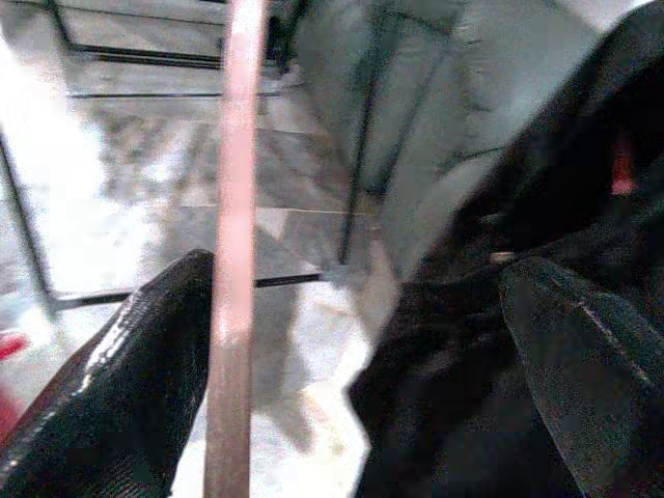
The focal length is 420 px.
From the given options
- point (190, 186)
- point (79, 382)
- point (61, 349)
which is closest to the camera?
point (79, 382)

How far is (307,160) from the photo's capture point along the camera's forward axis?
109.6cm

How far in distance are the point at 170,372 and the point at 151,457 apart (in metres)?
0.013

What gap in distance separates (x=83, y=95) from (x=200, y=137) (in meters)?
0.296

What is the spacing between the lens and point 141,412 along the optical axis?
62mm

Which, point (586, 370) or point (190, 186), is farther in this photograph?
point (190, 186)

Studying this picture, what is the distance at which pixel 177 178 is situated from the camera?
964 mm

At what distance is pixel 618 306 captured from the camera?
0.069 metres

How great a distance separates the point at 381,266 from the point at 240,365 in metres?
0.890

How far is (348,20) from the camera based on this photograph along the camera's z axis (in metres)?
0.835

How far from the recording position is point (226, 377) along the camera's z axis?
0.230ft

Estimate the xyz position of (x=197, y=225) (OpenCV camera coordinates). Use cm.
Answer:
(-29.3, -3.9, 90.7)

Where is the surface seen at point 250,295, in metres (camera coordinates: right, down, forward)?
(-0.016, 0.010, 0.079)

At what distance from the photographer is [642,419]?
0.059 metres

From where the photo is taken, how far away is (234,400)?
0.228ft

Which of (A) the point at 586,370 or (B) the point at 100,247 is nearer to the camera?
(A) the point at 586,370

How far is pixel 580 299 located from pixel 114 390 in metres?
0.076

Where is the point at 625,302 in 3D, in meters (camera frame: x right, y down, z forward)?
(0.050, 0.010, 0.070)

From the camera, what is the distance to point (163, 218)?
898 millimetres

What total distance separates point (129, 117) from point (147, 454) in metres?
1.133

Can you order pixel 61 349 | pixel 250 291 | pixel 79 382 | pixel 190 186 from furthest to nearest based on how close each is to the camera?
pixel 190 186, pixel 61 349, pixel 250 291, pixel 79 382

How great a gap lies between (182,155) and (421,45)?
60.4 cm

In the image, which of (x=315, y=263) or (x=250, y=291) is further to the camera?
(x=315, y=263)
